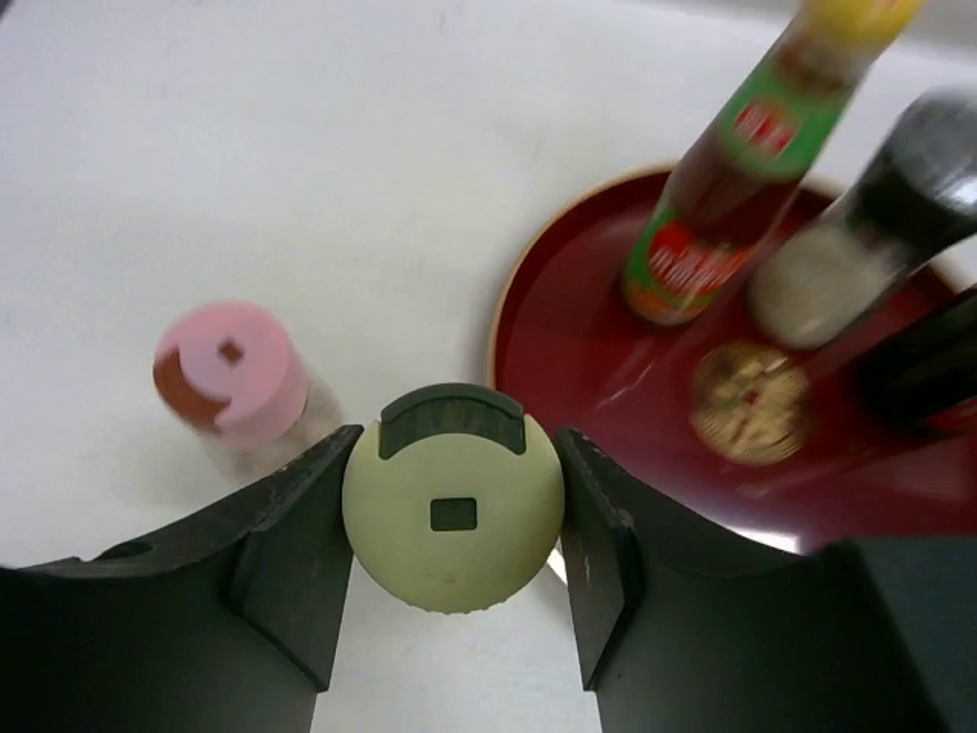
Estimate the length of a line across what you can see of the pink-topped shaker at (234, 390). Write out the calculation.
Real size: about 4.3 cm
Edge pixels: (188, 424), (292, 349)
Size in the image = sqrt((292 - 188)^2 + (424 - 349)^2) = 128 px
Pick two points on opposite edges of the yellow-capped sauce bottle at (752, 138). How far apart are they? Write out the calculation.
Real size: about 4.0 cm
Edge pixels: (719, 114), (803, 175)
Size in the image = sqrt((803 - 719)^2 + (175 - 114)^2) = 104 px
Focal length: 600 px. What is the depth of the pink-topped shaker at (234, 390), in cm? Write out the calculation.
Distance = focal length * real size / size in the image = 600 * 4.3 / 128 = 20.2 cm
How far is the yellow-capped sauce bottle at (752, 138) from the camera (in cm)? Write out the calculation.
Distance = focal length * real size / size in the image = 600 * 4.0 / 104 = 23.1 cm
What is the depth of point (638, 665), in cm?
7.3
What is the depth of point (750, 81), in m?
0.22
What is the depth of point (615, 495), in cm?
9.6
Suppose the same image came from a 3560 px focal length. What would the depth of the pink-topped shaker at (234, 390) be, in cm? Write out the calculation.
Distance = focal length * real size / size in the image = 3560 * 4.3 / 128 = 119.6 cm
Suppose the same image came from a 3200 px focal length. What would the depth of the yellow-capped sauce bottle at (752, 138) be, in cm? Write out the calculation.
Distance = focal length * real size / size in the image = 3200 * 4.0 / 104 = 123.1 cm
